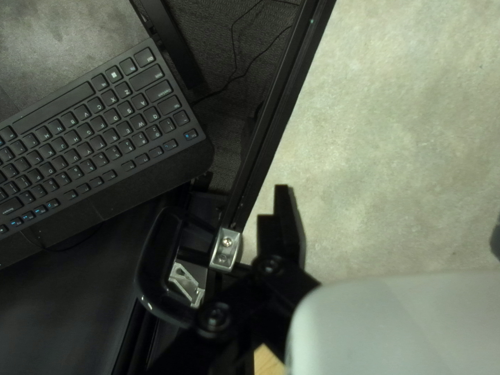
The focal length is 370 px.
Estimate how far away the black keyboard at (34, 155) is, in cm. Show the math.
Actual span ≈ 12.5 cm
Edges: (13, 116), (63, 208)
Span in the image = √((63 − 13)² + (208 − 116)²) = 105 px
Depth = focal length × actual span / span in the image = 370 × 12.5 / 105 = 44.0 cm
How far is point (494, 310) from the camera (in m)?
0.072
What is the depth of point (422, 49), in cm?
25.9
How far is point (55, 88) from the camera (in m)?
0.440
